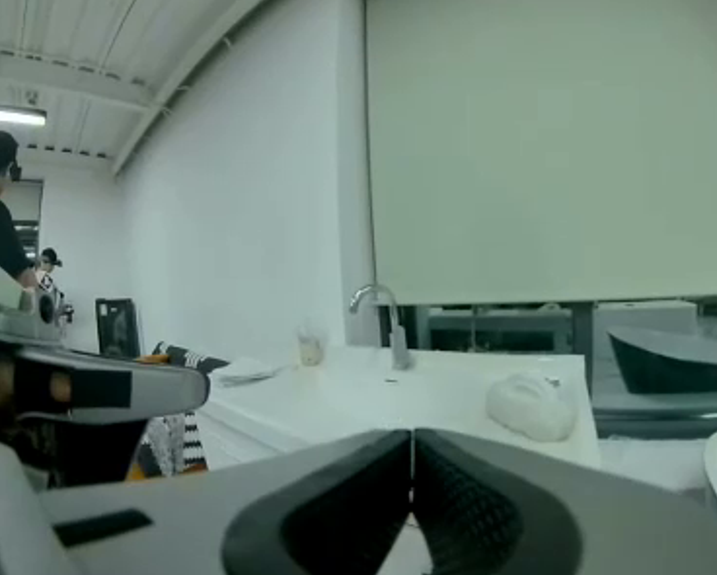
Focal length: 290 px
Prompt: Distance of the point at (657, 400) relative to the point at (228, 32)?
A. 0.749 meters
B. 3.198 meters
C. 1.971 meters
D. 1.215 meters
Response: B

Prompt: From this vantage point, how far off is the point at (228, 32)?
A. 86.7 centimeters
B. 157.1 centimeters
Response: B

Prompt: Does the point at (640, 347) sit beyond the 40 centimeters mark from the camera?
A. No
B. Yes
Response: B

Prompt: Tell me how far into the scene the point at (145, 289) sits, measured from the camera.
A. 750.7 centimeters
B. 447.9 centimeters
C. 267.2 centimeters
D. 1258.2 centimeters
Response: C

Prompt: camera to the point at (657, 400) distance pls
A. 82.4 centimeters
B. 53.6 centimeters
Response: A

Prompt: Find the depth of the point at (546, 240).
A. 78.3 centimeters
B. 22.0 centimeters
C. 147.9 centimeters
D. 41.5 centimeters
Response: A

